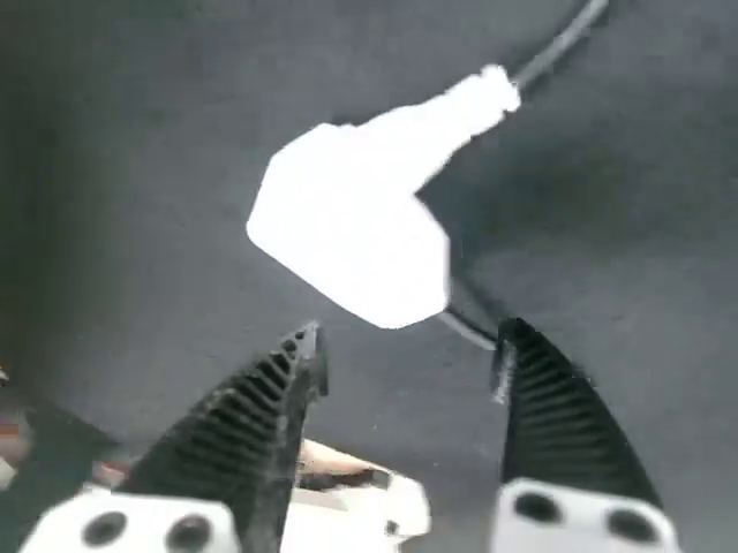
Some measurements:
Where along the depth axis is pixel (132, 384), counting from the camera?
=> ~221 millimetres.
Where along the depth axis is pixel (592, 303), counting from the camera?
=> ~161 millimetres.
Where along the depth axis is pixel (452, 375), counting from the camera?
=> ~194 millimetres.
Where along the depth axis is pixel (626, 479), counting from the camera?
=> ~79 millimetres.
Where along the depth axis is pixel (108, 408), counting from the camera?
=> ~238 millimetres.
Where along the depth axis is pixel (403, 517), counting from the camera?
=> ~290 millimetres.
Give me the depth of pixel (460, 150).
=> ~129 millimetres.
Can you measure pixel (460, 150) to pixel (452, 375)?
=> ~95 millimetres.
